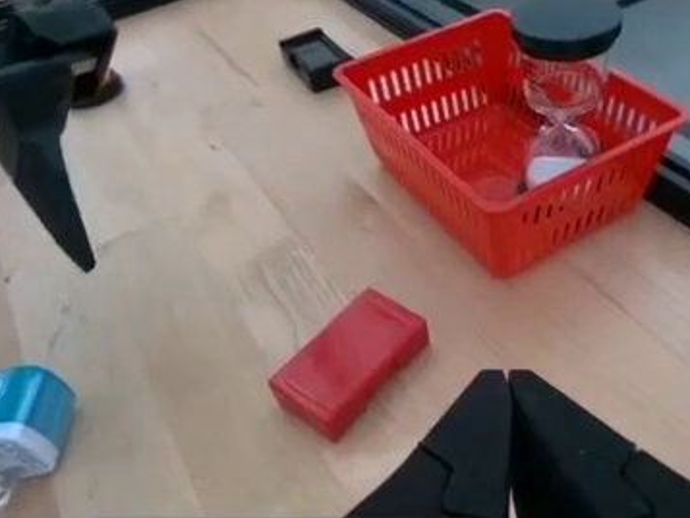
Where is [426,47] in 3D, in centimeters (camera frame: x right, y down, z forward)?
(4.7, -12.0, 35.7)

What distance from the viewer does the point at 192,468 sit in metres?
0.25

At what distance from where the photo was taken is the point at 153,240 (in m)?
0.36

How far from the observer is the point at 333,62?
1.453 feet

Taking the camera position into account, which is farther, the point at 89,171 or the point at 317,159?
the point at 89,171

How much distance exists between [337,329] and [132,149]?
0.24 meters

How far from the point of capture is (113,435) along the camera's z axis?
27.3 cm

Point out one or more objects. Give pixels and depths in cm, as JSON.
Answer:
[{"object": "hourglass", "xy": [563, 80], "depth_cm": 26.1}, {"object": "red basket", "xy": [480, 130], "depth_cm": 37.7}]

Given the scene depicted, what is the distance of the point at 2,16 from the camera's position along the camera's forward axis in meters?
0.62

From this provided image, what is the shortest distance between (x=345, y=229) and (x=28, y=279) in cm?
17.0

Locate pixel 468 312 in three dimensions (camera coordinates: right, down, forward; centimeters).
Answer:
(5.7, 2.4, 28.1)

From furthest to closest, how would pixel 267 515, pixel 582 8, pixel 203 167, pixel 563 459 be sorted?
pixel 203 167 > pixel 582 8 > pixel 267 515 > pixel 563 459

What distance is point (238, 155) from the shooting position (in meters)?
0.41

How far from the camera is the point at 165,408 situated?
0.913 ft

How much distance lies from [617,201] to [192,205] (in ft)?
0.78

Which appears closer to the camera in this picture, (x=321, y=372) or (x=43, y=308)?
(x=321, y=372)

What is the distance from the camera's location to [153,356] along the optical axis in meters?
0.30

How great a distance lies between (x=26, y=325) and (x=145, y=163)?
0.13 m
